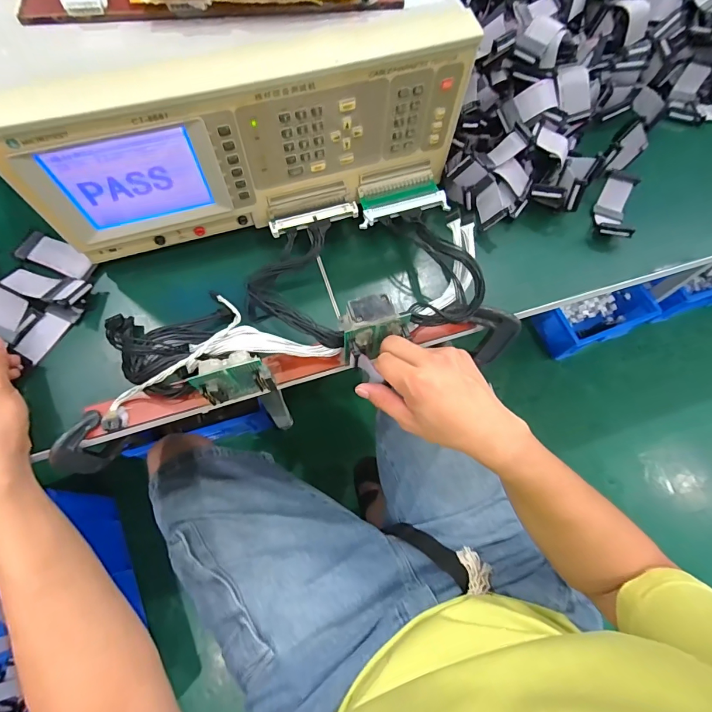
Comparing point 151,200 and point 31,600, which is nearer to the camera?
point 31,600

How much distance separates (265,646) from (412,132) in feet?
1.891

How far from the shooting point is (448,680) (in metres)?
0.289

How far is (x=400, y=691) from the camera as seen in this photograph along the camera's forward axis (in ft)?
0.961

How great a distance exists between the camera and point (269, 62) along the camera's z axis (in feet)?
1.066

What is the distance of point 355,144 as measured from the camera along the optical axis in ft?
1.334

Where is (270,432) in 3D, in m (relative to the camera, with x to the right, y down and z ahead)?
(-0.249, 0.222, 1.146)

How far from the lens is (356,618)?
1.498 feet

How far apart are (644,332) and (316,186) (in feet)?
4.424

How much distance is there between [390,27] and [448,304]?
0.847 feet

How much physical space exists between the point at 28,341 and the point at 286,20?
404 mm

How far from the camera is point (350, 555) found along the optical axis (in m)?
0.495

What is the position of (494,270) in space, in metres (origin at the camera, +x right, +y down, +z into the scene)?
(0.171, -0.106, 0.489)

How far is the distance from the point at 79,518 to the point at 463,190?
1.039m

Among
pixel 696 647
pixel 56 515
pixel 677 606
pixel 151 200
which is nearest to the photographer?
pixel 696 647

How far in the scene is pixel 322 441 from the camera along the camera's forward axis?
3.650 feet

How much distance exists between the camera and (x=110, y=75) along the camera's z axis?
313 millimetres

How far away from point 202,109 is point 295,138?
0.086m

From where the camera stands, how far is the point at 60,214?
0.366m

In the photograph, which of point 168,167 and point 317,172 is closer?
point 168,167

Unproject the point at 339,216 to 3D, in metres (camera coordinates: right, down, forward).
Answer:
(-0.018, -0.158, 0.448)

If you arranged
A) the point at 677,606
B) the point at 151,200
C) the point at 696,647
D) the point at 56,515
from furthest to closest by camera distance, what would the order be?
the point at 151,200 → the point at 56,515 → the point at 677,606 → the point at 696,647

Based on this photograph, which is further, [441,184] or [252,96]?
[441,184]
